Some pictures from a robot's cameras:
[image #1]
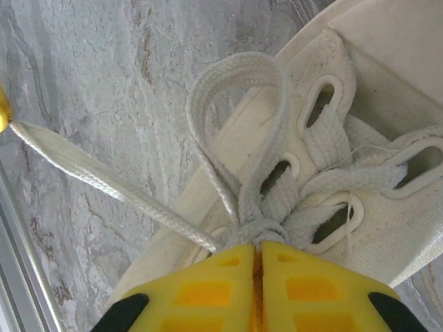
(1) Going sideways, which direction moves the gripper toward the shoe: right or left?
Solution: right
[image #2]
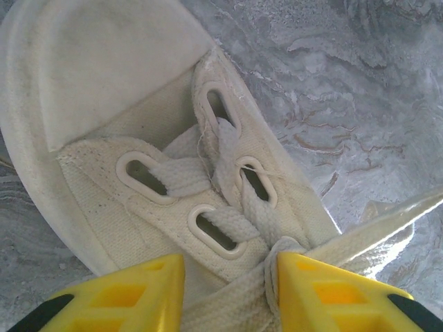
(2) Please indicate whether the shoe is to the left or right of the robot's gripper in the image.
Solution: left
